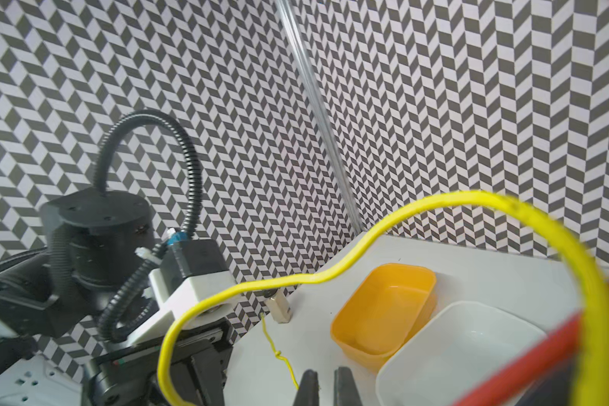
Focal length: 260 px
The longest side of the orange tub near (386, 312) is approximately 26.8 centimeters.
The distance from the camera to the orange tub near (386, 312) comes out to 64.3 centimeters.
